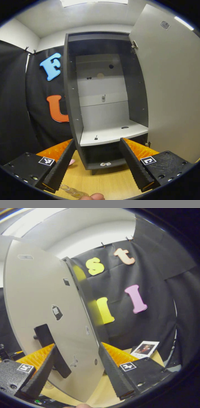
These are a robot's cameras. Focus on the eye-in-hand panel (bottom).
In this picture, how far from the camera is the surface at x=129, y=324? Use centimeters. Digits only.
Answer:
90.0
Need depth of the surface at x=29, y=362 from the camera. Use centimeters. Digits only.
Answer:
6.3
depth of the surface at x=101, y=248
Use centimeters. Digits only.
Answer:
95.4
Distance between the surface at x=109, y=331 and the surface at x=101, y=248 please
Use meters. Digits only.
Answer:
1.186
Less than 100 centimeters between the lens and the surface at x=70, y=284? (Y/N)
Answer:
Y
